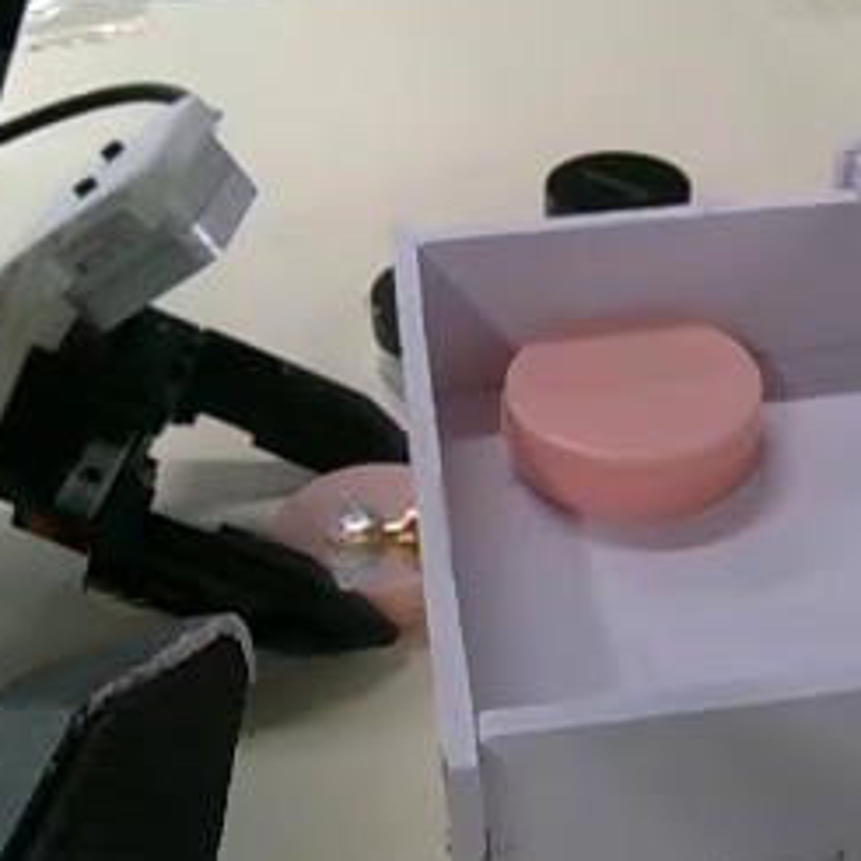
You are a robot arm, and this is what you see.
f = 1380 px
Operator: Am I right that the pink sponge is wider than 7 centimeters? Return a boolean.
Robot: False
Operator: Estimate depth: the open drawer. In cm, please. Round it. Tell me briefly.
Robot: The camera is 25 centimeters from the open drawer.
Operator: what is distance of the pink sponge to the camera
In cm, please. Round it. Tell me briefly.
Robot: The pink sponge sits about 27 centimeters away.
